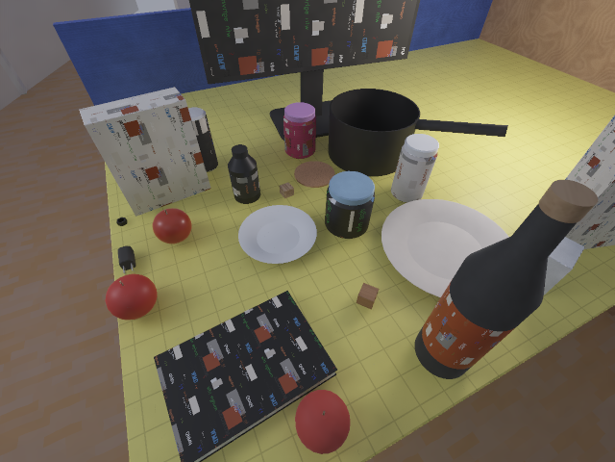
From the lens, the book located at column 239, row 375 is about 41.1 centimetres away.
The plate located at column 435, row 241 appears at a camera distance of 58.8 centimetres.
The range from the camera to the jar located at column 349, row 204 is 52.9 centimetres.
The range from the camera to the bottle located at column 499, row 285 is 28.6 centimetres.
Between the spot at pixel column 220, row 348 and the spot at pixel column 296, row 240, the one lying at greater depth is the spot at pixel column 296, row 240.
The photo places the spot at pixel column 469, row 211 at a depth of 62.4 centimetres.
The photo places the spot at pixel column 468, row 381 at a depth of 42.7 centimetres.
